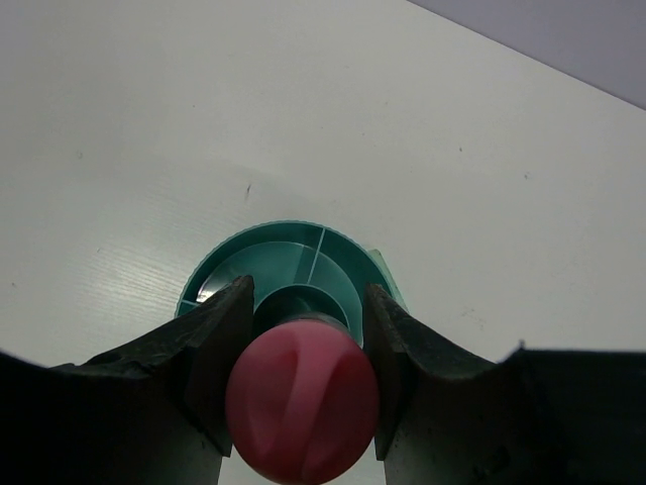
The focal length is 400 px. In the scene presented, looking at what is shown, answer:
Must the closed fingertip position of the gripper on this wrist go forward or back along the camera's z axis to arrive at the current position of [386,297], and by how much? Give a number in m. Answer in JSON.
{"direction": "back", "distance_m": 0.025}

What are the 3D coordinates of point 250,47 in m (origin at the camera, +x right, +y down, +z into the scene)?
(-0.070, -0.193, 0.383)

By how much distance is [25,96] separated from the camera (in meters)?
0.329

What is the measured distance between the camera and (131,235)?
330mm

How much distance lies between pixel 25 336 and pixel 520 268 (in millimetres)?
451

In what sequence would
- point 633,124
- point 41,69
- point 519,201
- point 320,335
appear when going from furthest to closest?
point 633,124, point 519,201, point 41,69, point 320,335

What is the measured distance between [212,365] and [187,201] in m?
0.276

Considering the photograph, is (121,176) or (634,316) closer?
(121,176)

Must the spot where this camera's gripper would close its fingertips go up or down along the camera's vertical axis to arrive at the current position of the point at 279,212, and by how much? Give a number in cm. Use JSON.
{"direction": "up", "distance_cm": 4.7}

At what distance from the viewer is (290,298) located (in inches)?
9.31

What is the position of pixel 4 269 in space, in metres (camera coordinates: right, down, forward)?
(-0.249, 0.018, 0.306)

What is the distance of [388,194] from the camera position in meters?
0.391

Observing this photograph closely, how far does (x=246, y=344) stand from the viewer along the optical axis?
134 mm

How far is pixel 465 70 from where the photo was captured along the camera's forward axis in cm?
43.9

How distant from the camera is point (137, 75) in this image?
35.4 cm

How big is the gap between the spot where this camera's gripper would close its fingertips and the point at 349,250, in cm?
12.8

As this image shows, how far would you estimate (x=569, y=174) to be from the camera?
448mm

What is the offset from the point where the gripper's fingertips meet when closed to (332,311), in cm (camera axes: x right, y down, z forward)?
(1.2, 2.3, 9.2)

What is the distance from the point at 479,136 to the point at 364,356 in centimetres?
39.1

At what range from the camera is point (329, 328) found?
10.2 cm

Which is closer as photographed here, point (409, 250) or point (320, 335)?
point (320, 335)

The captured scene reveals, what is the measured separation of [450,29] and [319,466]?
0.483 meters

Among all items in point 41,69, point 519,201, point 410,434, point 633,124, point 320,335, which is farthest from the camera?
point 633,124

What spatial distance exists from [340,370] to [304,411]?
13mm

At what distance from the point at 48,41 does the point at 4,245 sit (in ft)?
0.591

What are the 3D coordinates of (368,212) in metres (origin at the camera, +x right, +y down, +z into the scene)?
(0.044, -0.032, 0.383)
